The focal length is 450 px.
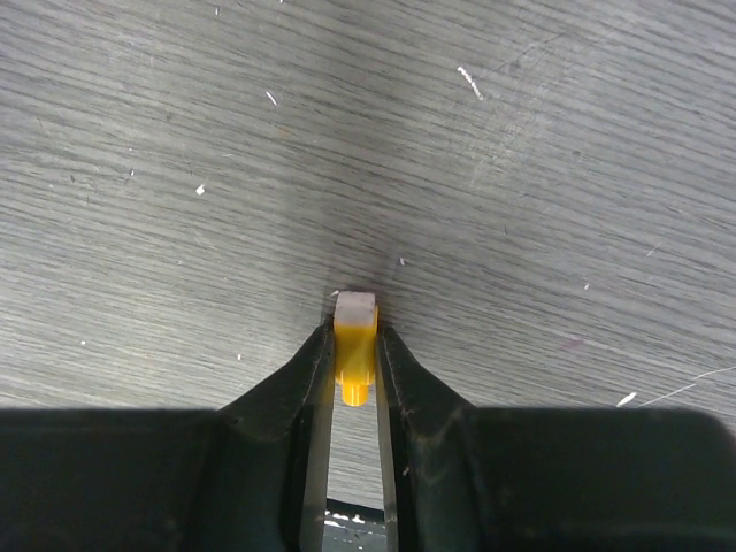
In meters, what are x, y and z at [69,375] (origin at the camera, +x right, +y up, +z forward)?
(-0.109, -0.035, 0.167)

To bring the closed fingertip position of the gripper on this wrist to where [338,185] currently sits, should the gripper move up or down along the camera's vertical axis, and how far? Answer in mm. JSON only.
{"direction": "up", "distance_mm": 44}

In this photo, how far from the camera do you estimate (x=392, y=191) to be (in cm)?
12.3

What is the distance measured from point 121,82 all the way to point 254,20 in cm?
3.8

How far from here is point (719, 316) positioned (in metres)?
0.140

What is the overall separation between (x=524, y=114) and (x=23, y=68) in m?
0.125

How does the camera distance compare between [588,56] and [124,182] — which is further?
[124,182]

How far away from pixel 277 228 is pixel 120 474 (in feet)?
0.342

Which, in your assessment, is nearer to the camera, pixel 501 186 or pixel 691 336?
pixel 501 186

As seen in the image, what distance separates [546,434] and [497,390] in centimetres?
13.6

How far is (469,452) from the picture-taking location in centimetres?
3.5

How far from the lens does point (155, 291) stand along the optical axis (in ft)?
0.475

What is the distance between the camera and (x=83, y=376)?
16.7 cm

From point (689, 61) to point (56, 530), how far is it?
0.138 metres

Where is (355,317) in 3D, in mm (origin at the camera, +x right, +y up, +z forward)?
(-2, -11, 134)

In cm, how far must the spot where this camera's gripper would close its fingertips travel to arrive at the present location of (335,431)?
4.9

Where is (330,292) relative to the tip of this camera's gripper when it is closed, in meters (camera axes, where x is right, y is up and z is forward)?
(-0.008, 0.014, -0.007)

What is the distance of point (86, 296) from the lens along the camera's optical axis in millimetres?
147

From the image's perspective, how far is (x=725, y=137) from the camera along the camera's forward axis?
11.2cm

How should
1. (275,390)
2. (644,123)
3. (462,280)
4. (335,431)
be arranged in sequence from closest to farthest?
(275,390)
(644,123)
(462,280)
(335,431)

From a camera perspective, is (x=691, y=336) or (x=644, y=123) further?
(x=691, y=336)

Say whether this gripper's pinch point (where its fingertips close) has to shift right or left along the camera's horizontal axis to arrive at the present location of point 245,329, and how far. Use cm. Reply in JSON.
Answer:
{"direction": "left", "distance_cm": 3.7}

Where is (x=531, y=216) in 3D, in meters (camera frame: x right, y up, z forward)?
(0.047, 0.018, 0.126)

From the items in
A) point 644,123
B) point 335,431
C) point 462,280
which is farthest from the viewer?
point 335,431

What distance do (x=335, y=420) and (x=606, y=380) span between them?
9.9 centimetres

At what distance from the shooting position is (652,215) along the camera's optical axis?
0.405ft

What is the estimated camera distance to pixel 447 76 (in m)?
0.108
